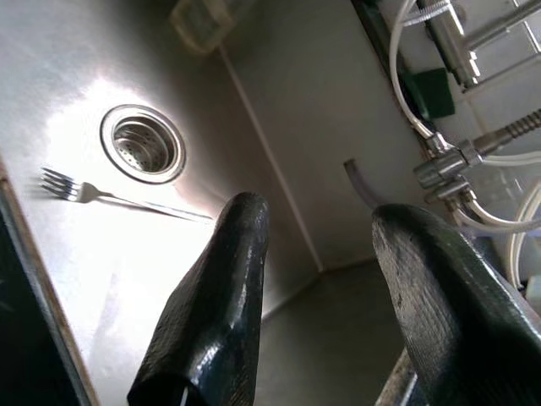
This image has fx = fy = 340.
**Question:** closer to camera: the spot at (x=169, y=21) or the round drain? If something is missing from the image, reply 'NOT_FOUND'.
**Answer:** The round drain.

**Question:** At which pixel can you see the fork, and how far away, in centimeters? If something is missing from the image, reply 'NOT_FOUND'.
**Answer:** (x=109, y=195), 34.7 cm

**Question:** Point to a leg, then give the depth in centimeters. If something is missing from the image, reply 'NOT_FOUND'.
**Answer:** NOT_FOUND

